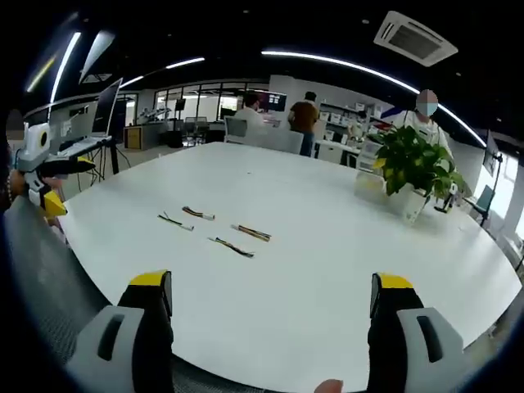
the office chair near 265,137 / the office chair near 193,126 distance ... 4575 mm
